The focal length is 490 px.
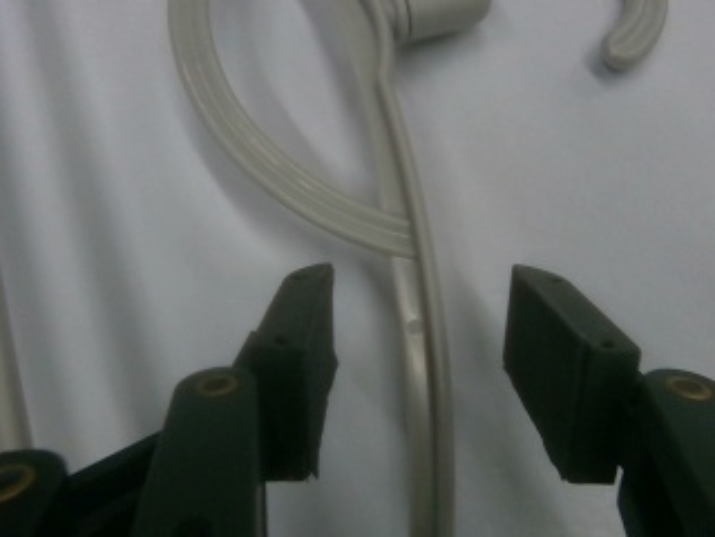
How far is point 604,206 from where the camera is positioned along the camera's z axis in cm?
12.8

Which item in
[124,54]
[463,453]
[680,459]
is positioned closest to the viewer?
[680,459]

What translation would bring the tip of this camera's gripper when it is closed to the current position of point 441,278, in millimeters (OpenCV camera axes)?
(8, -4, 14)

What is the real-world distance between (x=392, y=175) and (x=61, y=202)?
0.296 ft

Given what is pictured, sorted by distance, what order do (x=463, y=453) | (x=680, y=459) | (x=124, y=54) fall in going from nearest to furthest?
(x=680, y=459) → (x=463, y=453) → (x=124, y=54)

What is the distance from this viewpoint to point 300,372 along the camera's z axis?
71 mm

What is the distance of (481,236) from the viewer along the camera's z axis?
128 millimetres

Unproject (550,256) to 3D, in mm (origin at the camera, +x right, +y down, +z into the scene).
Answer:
(51, -3, 126)

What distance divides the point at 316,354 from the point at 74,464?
0.266 ft

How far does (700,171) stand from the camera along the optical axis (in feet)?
0.42

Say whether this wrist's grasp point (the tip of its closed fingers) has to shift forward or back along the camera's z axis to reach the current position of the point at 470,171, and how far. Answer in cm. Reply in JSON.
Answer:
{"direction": "forward", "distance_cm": 2.0}

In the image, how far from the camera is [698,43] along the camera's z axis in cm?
13.7

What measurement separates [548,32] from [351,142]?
6.7 cm

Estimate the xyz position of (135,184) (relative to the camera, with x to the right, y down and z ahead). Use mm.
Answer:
(-61, -23, 135)

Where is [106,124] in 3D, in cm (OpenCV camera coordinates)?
(-7.1, -4.1, 13.9)

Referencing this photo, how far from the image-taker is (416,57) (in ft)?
0.46

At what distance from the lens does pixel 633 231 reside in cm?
12.6

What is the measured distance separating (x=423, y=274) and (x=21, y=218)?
109 mm

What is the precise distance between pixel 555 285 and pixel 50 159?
0.14 metres

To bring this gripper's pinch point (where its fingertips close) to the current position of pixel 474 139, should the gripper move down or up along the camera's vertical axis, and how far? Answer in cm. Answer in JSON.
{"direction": "up", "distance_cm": 4.2}

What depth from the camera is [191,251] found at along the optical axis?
130 millimetres

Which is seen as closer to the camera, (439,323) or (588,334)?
(588,334)

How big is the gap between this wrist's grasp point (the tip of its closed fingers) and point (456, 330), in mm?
18

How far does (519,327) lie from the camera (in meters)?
0.09

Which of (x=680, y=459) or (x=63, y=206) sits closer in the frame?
(x=680, y=459)

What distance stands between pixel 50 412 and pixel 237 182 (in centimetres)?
7.4

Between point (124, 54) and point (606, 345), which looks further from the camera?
point (124, 54)
